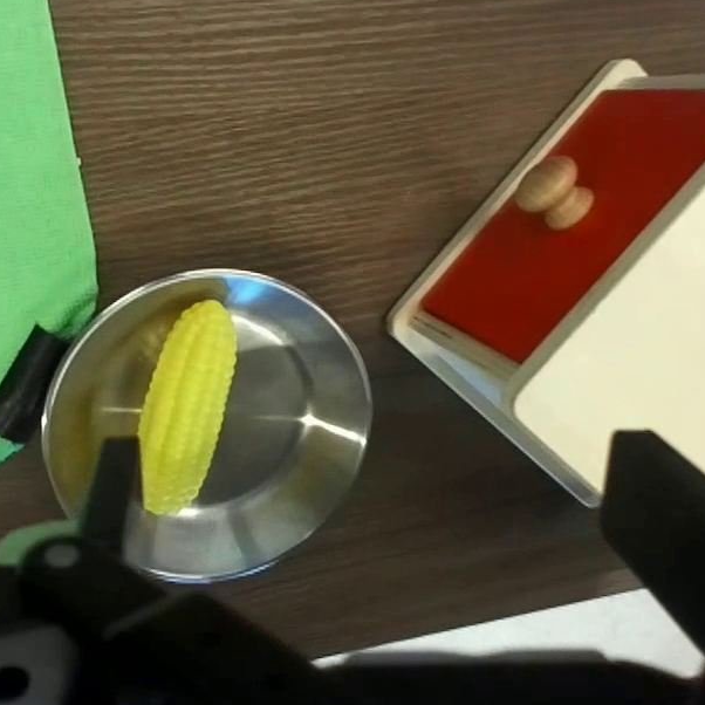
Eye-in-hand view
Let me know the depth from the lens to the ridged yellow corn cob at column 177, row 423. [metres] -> 0.33
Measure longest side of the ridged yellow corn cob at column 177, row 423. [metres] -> 0.09
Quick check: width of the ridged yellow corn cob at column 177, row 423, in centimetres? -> 3
